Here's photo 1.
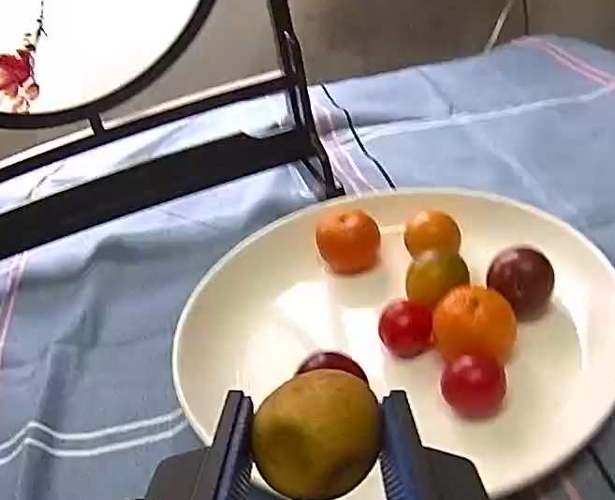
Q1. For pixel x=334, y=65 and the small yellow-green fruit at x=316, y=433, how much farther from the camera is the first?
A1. 1070mm.

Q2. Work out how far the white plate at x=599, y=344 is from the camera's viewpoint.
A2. 277mm.

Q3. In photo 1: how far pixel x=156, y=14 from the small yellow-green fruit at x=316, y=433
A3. 405mm.

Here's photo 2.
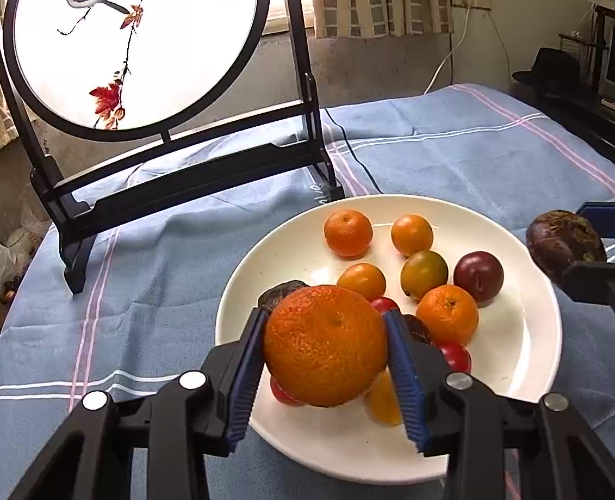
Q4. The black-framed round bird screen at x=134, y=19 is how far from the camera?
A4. 246mm.

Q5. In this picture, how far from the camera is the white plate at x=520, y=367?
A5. 187mm.

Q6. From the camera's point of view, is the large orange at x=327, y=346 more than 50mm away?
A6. Yes.

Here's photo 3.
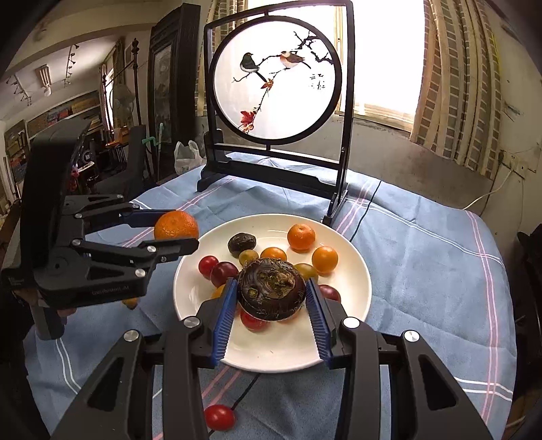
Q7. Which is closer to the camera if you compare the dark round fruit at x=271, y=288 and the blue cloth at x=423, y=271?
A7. The dark round fruit.

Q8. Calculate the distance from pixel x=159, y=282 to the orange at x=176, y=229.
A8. 158mm.

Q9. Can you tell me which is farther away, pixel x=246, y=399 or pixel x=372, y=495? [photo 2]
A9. Pixel x=372, y=495.

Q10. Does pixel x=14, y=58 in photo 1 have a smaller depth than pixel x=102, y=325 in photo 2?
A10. No.

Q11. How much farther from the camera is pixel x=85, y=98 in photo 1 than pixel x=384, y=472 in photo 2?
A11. 285mm.

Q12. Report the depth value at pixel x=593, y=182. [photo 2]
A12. 324mm.

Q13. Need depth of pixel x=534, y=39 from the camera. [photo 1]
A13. 758mm.

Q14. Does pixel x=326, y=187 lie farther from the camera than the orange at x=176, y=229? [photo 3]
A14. Yes.

